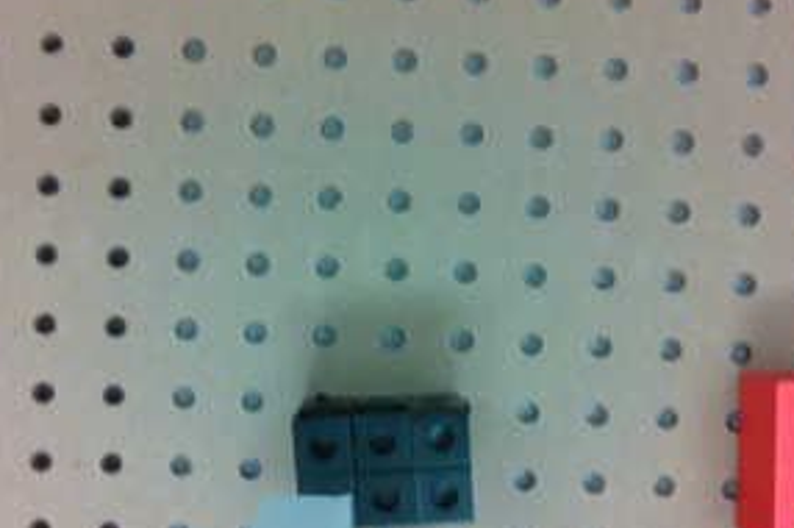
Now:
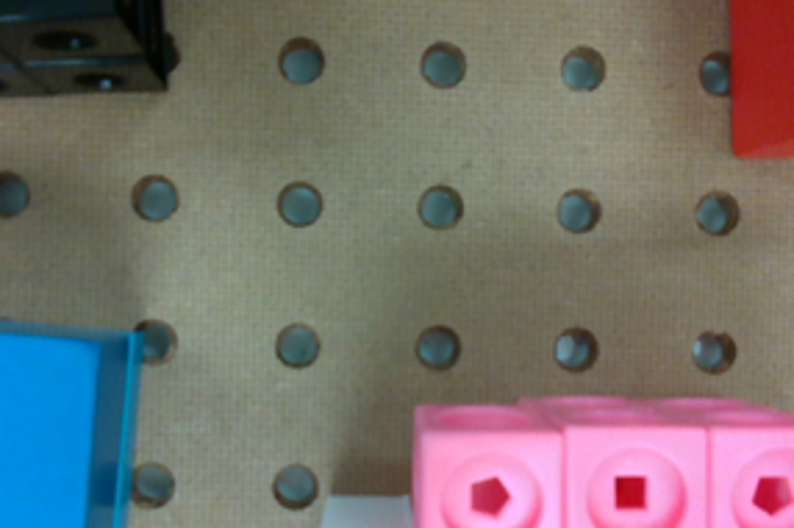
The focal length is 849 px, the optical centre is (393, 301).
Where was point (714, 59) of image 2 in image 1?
[730, 481]
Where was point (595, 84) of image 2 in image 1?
[669, 492]
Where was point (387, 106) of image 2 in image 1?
[566, 502]
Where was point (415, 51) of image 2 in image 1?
[580, 476]
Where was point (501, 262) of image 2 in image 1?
out of view
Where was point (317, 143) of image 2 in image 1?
[531, 519]
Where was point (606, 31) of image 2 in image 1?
[675, 468]
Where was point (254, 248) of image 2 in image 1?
out of view
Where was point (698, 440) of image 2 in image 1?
out of view
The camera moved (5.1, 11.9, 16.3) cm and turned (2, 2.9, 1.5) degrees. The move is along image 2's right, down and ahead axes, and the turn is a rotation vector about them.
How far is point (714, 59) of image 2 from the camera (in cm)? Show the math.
In image 1: (730, 481)
Lens distortion: small
Corrected for the turn = (730, 481) rotated by (-2, -2.9, -1.5) degrees = (688, 500)
Shift in y = 500 - 59 = 441 px
Pixels from centre = 500 - 301 = 199 px
Depth = (focal length · move down - pixels from centre · move ahead) / shift = (849 · 11.9 - 199 · 16.3) / 441 = (10103.1 - 3243.7) / 441 = 6859.4 / 441 = 15.6 cm
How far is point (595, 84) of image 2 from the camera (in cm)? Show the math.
In image 1: (669, 492)
Lens distortion: small
Corrected for the turn = (669, 492) rotated by (-2, -2.9, -1.5) degrees = (630, 514)
Shift in y = 514 - 84 = 430 px
Pixels from centre = 514 - 301 = 213 px
Depth = (focal length · move down - pixels from centre · move ahead) / shift = (849 · 11.9 - 213 · 16.3) / 430 = (10103.1 - 3471.9) / 430 = 6631.2 / 430 = 15.4 cm
